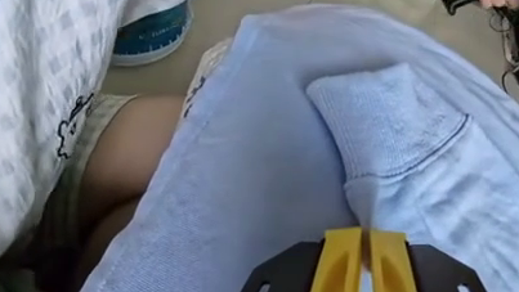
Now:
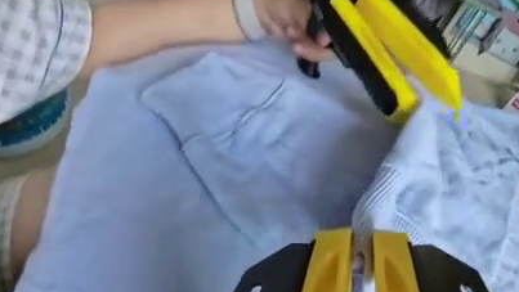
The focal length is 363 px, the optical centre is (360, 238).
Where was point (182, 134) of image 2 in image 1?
[350, 160]
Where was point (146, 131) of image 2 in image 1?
[307, 140]
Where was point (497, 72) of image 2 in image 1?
out of view
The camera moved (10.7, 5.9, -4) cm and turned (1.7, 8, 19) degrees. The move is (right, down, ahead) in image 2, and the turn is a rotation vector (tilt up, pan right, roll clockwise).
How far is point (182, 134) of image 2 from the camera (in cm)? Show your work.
Same point in image 1: (350, 160)
Lens distortion: too large to triangulate
Depth: about 31.6 cm
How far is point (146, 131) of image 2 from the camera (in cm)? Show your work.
Same point in image 1: (307, 140)
Lens distortion: too large to triangulate
Depth: about 30.8 cm
